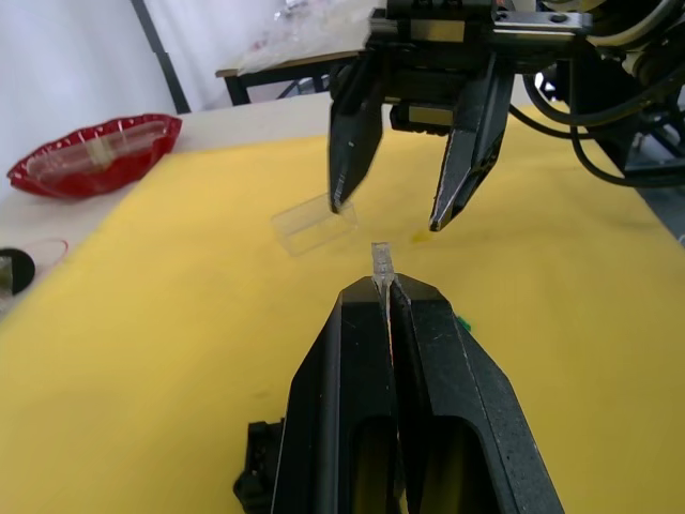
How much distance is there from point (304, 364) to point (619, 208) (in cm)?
31.6

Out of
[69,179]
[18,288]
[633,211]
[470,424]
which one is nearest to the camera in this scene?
[470,424]

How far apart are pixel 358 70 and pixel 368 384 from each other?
5.88 inches

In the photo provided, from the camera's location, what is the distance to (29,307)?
35.9 centimetres

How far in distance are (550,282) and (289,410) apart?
239 mm

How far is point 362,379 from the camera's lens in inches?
2.45

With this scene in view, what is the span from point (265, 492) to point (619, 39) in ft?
1.038

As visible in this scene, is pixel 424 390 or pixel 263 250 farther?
pixel 263 250

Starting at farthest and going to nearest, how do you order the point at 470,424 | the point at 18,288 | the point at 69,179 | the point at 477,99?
the point at 69,179, the point at 18,288, the point at 477,99, the point at 470,424

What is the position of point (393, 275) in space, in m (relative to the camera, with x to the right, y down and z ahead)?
(0.012, 0.005, 0.098)

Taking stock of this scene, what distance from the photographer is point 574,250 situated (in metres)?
0.278

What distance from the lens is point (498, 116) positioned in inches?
6.29

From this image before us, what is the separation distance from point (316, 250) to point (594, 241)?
0.645 ft

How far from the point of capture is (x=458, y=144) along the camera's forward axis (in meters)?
0.152

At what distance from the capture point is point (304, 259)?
32.9cm

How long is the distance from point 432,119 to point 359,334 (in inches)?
5.78

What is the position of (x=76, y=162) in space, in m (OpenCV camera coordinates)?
(-0.367, -0.126, 0.581)

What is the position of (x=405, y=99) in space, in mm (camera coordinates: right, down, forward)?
(28, -70, 191)

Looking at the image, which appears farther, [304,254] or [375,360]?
[304,254]

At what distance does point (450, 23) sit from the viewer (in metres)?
0.164

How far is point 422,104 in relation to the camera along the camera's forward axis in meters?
0.190

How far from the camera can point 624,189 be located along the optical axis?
1.045 ft

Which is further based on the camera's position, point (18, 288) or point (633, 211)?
point (18, 288)
